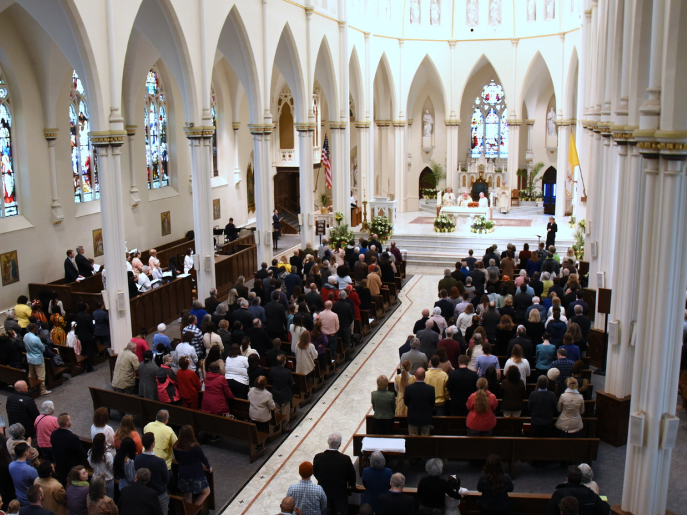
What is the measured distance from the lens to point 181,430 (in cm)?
771

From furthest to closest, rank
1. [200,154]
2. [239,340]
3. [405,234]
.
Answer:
[405,234] > [200,154] > [239,340]

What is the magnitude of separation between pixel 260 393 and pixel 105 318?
17.5 ft

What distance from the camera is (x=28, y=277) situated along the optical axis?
1659 cm

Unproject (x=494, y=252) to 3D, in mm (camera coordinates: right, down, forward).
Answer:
(3847, -139, 17519)

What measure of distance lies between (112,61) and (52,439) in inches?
318

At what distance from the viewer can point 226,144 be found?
2672 centimetres

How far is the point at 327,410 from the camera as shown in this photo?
11825 millimetres

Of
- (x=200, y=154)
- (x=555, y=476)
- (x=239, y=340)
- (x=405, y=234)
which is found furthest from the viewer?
(x=405, y=234)

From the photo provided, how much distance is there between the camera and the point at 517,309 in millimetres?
13151

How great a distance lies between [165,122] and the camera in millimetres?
23137

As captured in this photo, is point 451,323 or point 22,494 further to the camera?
point 451,323

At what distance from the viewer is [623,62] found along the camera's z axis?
11.2 m

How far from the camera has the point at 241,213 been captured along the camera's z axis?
92.5ft

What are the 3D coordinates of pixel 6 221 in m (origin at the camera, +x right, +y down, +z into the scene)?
(-7.99, -0.86, 16.04)

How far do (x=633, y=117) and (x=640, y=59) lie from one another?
939 mm

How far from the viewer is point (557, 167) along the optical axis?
93.6ft

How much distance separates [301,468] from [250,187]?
23175 mm

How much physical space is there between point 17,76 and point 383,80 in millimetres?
18089

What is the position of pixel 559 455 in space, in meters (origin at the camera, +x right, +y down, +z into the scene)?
(2.87, 2.63, 9.13)

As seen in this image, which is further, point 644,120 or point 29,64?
point 29,64

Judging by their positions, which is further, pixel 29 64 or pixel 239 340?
pixel 29 64

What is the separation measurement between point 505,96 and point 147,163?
16.3 m
